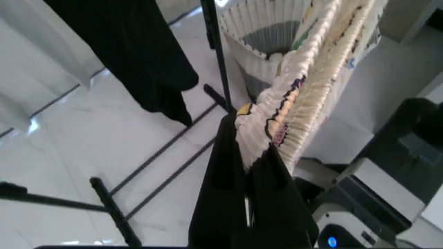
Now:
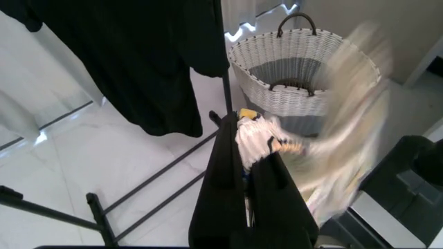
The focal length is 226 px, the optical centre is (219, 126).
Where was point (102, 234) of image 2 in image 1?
[112, 215]
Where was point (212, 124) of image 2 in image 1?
[208, 97]
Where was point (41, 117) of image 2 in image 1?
[29, 105]
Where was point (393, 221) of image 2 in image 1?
[395, 185]
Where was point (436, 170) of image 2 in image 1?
[438, 132]
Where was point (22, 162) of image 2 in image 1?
[19, 152]
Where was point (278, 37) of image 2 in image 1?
[271, 0]
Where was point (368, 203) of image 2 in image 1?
[371, 169]
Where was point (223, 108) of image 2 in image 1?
[217, 80]
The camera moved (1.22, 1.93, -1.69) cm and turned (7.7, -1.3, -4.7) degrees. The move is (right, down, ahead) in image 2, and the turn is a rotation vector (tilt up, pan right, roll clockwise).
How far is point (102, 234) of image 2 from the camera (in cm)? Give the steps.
Same point in image 1: (112, 215)
Lens distortion: small
With the camera's turn undone = (112, 215) rotated by (-7.7, 1.3, 4.7) degrees = (103, 241)
Parallax in y = 241 - 234 = 7 px, too small to triangulate
Estimated depth ≈ 94.0 cm
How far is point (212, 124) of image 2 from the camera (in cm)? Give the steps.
Same point in image 1: (208, 97)
Lens distortion: small
With the camera's turn undone = (208, 97) rotated by (-7.7, 1.3, 4.7) degrees = (214, 127)
Parallax in y = 127 - 124 = 3 px, too small to triangulate
Estimated depth ≈ 123.2 cm
